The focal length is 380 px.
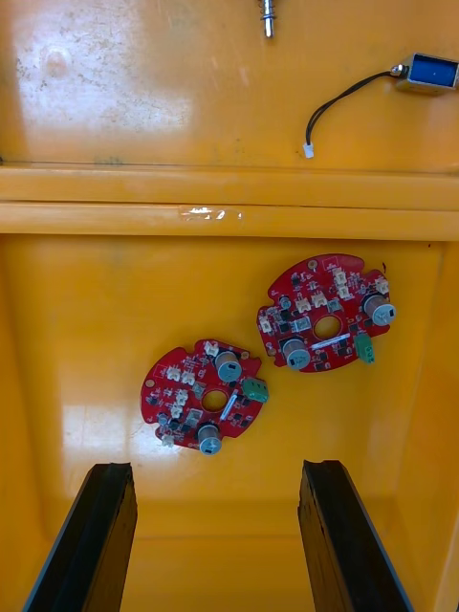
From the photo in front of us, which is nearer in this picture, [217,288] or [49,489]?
[217,288]

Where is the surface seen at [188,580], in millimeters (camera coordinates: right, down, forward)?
(-25, 223, 291)

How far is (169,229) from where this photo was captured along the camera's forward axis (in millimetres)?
183

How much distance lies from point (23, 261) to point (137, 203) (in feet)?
0.386

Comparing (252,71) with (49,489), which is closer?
(252,71)

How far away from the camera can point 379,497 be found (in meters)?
0.318

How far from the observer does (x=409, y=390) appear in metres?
0.288

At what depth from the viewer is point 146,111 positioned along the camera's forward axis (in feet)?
0.746

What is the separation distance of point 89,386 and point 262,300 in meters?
0.144

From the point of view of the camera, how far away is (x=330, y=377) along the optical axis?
282 mm

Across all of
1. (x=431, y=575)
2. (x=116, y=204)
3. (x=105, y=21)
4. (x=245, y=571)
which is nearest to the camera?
(x=116, y=204)

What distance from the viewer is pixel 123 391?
0.281 meters

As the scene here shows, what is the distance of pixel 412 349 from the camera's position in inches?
10.92

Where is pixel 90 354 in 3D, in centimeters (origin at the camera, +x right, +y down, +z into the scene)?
(-9.4, 4.2, 27.2)

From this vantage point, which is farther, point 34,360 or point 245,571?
point 245,571

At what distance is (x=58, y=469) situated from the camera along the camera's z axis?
30.2cm

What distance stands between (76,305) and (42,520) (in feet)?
0.643

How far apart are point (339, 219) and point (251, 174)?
48mm

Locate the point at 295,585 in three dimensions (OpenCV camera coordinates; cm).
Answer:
(5.8, 22.6, 29.0)

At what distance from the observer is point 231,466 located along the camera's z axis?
304mm

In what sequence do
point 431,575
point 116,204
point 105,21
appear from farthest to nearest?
point 431,575 → point 105,21 → point 116,204

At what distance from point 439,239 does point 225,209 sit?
0.359 ft

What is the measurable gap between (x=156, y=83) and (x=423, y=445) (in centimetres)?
31.2
